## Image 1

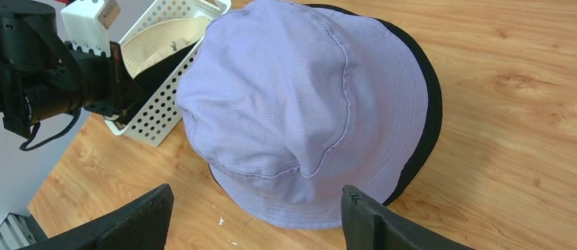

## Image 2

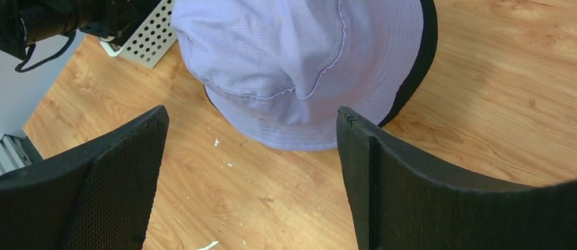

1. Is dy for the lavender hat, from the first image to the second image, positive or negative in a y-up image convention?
Positive
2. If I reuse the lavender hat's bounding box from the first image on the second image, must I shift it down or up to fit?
Up
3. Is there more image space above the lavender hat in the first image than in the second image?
Yes
